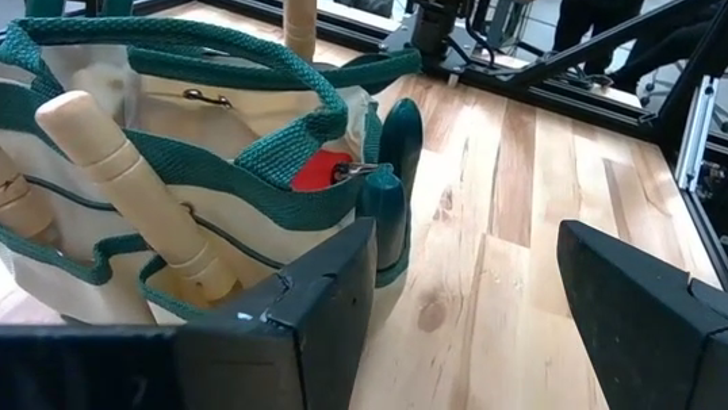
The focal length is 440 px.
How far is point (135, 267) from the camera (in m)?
0.163
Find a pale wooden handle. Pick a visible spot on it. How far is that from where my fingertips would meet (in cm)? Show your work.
Where the fingertips would meet: at (467, 246), depth ~ 11.0 cm
Pale wooden handle: at (77, 125), depth ~ 11.8 cm
Ahead = object depth - fingertip depth = 11.8 - 11.0 = 0.8 cm
Right of the fingertips ~ -10.6 cm
Down from the fingertips ~ -3.1 cm
Total distance = sqrt(ahead**2 + right**2 + down**2) = sqrt(0.8**2 + (-10.6)**2 + (-3.1)**2) = 11.1 cm
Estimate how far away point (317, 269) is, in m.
0.077
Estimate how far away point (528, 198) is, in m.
0.452
